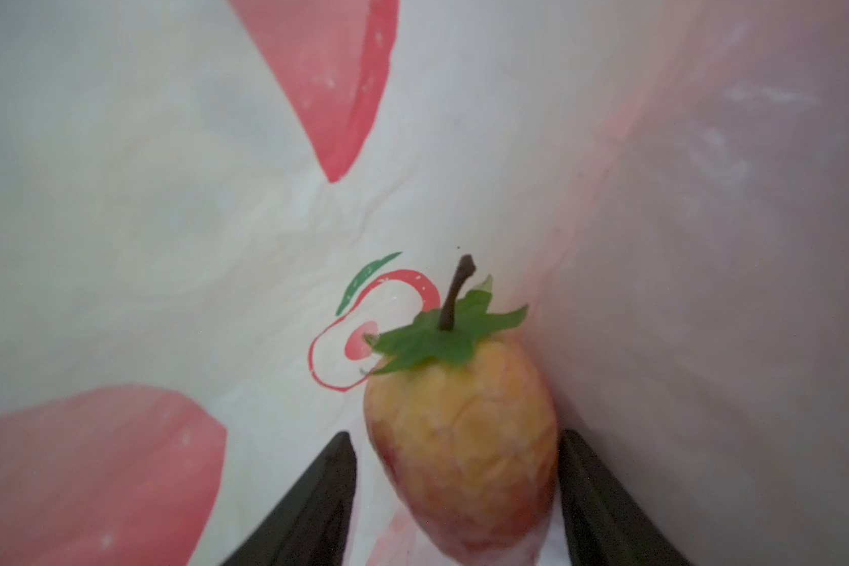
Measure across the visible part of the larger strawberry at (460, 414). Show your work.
Real span ~ 4.5 cm
Opposite edges: (370, 438), (548, 391)
Span in the image = sqrt((548 - 370)**2 + (438 - 391)**2) = 184 px
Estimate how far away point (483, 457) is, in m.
0.074
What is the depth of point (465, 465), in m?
0.073
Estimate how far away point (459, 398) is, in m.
0.075
